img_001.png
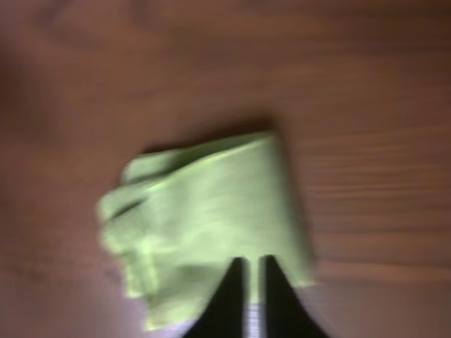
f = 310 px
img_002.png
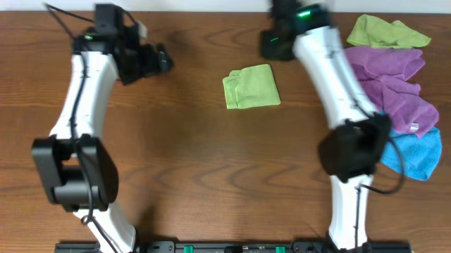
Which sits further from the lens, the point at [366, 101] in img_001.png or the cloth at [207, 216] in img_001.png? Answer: cloth at [207, 216] in img_001.png
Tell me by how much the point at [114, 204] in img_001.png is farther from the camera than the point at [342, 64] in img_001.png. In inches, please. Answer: 2.0
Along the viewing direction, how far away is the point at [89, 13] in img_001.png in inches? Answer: 10.7
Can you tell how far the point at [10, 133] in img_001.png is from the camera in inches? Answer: 11.8
